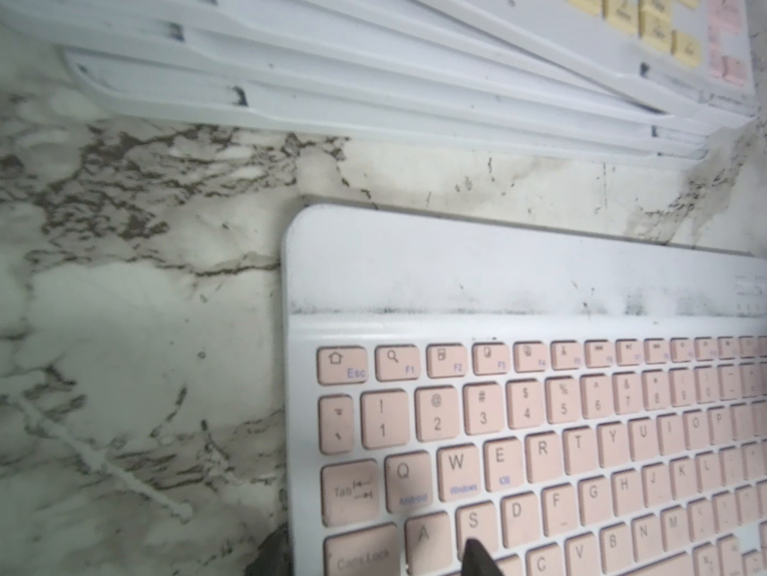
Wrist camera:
The three-part move needed to put the fingertips on the yellow keypad at column 624, row 20 is 79 millimeters to the right, 118 millimeters up and 84 millimeters forward.
